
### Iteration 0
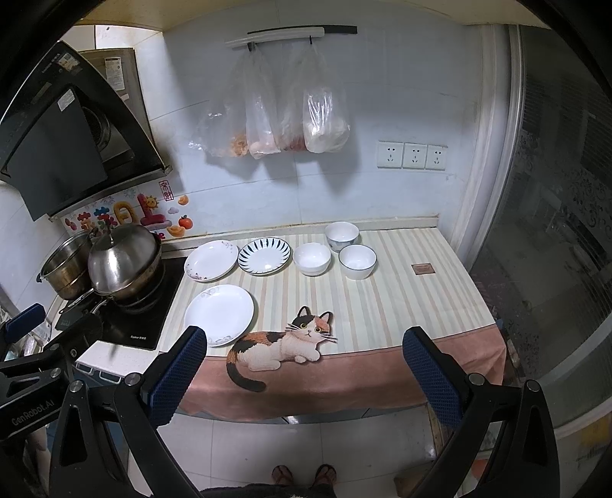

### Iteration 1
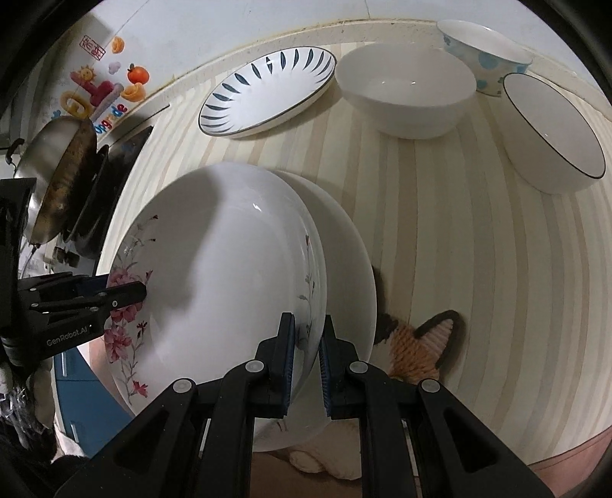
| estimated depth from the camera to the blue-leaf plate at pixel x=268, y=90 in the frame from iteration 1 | 10.2 in. |
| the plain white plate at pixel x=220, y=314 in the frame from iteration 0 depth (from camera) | 25.5 in. |
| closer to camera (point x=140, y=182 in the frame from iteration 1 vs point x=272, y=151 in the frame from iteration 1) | Point x=272, y=151 in the frame from iteration 1. |
